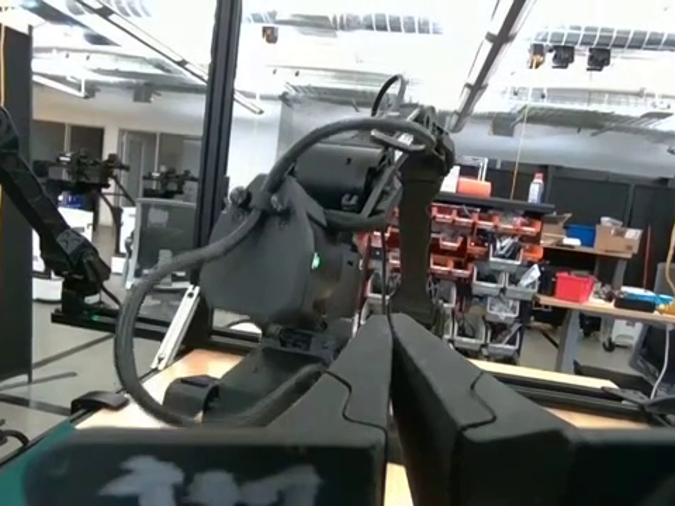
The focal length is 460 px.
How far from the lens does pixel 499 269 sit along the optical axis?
2.249 metres

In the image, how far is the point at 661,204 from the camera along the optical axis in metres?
3.957

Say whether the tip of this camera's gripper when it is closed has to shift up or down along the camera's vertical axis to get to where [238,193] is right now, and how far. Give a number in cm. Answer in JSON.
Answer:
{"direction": "up", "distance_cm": 5.2}

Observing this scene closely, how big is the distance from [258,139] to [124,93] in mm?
1477

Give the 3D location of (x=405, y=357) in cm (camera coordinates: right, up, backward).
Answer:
(1.3, -1.9, -8.4)

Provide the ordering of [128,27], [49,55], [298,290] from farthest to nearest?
[49,55] > [128,27] > [298,290]

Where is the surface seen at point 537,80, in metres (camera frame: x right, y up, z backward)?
(1.909, 1.640, -4.311)

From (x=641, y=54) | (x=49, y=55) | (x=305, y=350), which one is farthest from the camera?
(x=49, y=55)

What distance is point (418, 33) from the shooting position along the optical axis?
3.847m

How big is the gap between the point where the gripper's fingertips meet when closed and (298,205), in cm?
14.4

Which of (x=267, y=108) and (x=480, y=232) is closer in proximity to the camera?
(x=480, y=232)

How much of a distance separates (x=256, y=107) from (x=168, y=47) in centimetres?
102.4

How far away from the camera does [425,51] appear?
4243mm

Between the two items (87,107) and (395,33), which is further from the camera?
(87,107)

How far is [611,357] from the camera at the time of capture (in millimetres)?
3387

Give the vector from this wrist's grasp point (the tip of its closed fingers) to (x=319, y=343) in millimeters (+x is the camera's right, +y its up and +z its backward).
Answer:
(-23, -39, -184)

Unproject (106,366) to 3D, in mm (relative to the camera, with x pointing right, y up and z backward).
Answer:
(-1378, -675, -2712)

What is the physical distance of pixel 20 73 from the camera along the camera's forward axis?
223.5 centimetres

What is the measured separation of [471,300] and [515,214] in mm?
487

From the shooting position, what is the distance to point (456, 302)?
7.741ft

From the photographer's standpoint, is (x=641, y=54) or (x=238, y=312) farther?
(x=641, y=54)

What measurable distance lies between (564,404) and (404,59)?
4384 mm

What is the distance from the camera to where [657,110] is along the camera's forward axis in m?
4.330

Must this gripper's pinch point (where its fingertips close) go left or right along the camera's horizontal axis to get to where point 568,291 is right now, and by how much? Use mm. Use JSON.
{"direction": "right", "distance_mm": 1171}

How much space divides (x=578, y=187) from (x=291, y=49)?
10.124 ft

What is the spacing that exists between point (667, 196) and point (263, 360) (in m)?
4.780

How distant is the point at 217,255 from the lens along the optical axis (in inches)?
9.44
